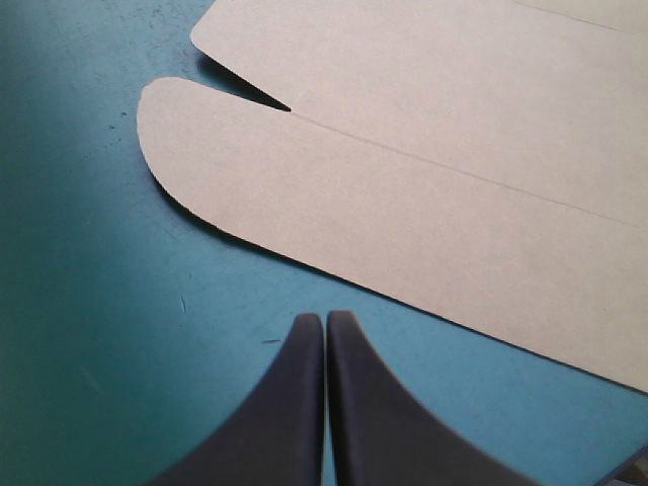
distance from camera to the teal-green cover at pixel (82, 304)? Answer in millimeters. 263 mm from the camera.
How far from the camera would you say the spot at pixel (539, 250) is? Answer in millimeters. Roughly 303 mm.
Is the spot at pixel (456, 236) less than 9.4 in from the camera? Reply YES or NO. NO
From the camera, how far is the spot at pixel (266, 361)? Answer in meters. Roughly 0.253 m.
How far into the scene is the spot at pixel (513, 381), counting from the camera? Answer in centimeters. Around 25.7 cm.
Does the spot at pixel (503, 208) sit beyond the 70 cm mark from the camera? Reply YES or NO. NO
